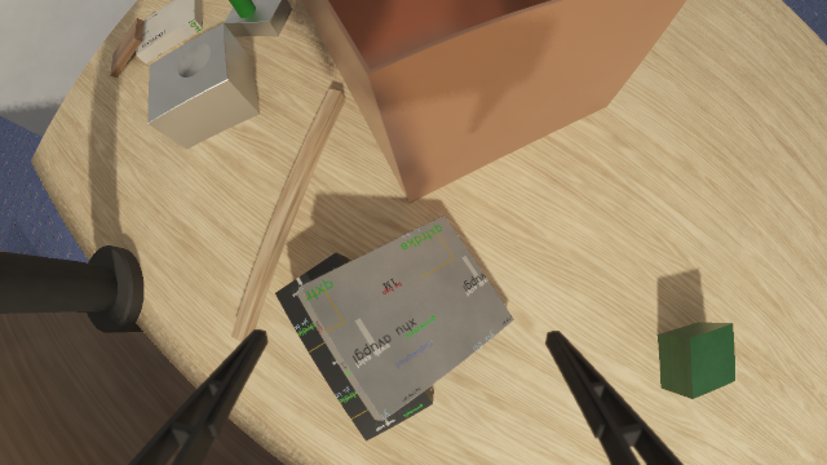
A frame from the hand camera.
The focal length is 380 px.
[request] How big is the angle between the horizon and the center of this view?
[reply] roughly 79 degrees
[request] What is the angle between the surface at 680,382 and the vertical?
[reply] roughly 0 degrees
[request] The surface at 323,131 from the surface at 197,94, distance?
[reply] roughly 11.6 centimeters
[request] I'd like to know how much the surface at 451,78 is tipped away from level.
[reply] roughly 90 degrees
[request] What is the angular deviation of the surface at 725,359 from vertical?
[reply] roughly 90 degrees
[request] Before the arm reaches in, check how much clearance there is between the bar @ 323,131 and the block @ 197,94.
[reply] roughly 6.8 centimeters
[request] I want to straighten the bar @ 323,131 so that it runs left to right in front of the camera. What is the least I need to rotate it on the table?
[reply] roughly 70 degrees
